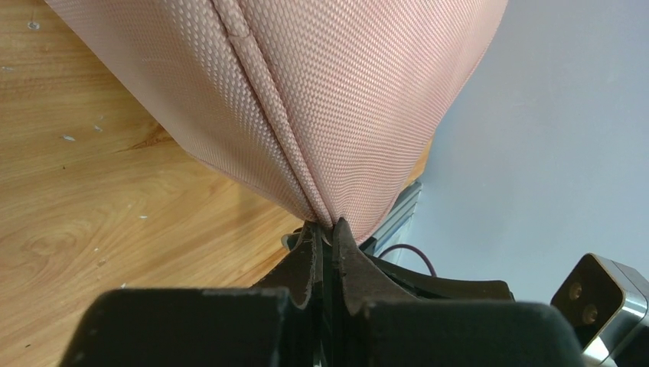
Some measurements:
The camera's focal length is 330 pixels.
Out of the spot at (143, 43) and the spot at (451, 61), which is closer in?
The spot at (143, 43).
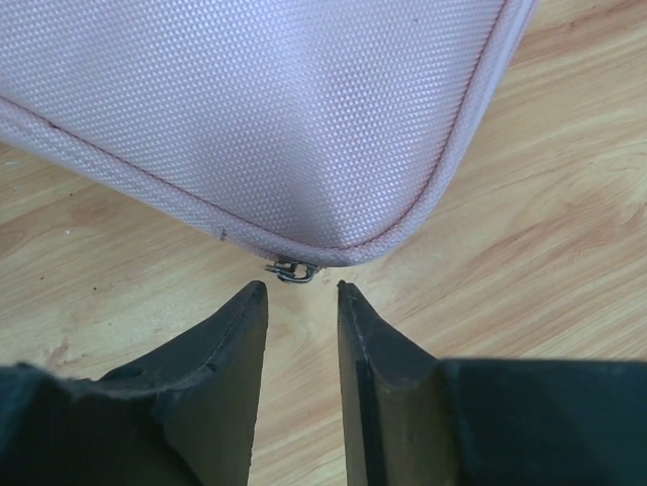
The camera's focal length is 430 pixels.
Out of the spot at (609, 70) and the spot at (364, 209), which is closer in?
The spot at (364, 209).
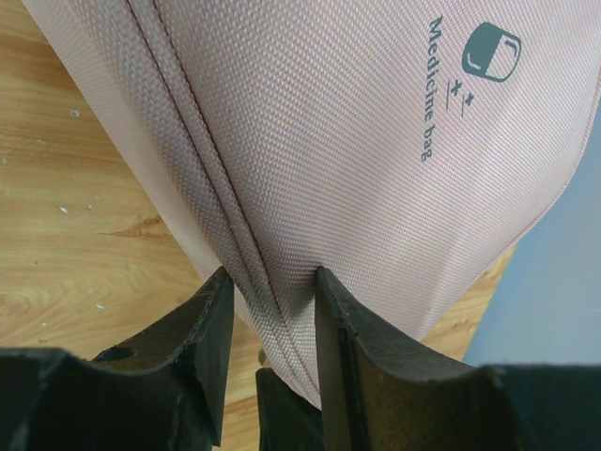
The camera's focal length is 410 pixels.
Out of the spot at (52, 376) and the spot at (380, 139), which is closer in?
The spot at (52, 376).
